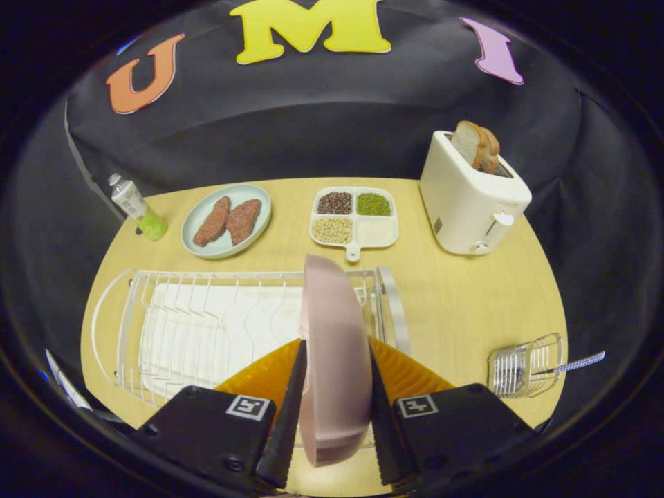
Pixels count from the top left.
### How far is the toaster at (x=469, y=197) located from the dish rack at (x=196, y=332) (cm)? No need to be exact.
49 centimeters

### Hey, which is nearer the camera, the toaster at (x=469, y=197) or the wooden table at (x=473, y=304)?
the toaster

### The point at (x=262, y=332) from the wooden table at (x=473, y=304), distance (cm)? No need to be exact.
34 centimeters

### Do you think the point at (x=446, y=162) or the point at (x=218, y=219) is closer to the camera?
the point at (x=446, y=162)

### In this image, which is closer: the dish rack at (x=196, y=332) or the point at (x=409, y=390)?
the point at (x=409, y=390)

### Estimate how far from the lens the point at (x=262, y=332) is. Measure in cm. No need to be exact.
30 centimeters

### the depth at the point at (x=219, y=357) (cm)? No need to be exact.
27 centimeters

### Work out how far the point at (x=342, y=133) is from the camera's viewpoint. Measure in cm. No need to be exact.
48 centimeters

